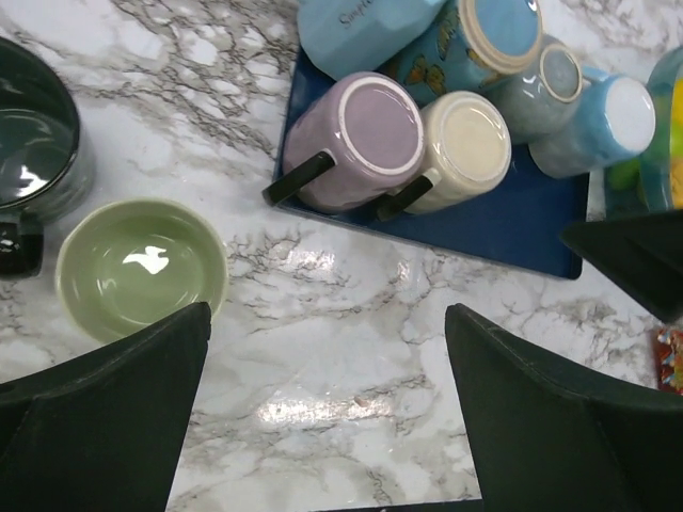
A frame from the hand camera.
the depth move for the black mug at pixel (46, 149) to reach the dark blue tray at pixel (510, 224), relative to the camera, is farther
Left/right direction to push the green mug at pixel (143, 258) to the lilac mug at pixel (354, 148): right.
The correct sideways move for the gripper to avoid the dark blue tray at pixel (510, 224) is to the left.
